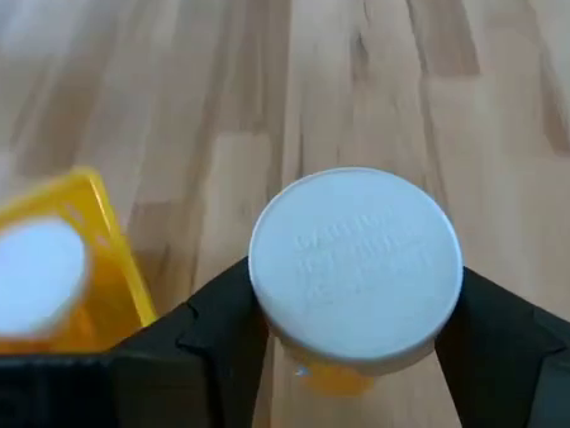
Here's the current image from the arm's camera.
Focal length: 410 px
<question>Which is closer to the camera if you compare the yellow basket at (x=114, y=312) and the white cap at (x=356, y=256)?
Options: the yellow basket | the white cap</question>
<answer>the white cap</answer>
